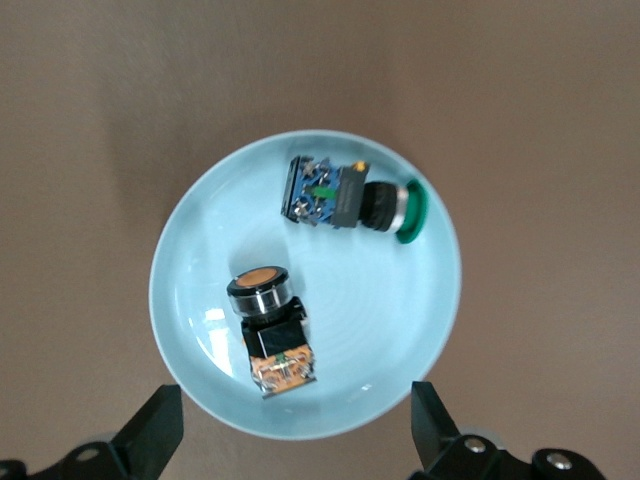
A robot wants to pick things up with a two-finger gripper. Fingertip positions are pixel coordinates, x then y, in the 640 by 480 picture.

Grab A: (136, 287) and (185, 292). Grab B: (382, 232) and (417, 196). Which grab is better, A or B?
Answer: A

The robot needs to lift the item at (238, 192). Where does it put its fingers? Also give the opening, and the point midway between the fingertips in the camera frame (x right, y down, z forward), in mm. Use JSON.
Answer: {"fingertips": [[365, 251], [441, 185]], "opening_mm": 64, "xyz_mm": [51, -17, 243]}

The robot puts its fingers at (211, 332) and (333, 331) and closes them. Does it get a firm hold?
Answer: Yes

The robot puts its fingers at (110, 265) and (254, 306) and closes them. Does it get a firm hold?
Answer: No

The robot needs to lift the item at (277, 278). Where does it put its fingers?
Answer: [[225, 339], [319, 309]]

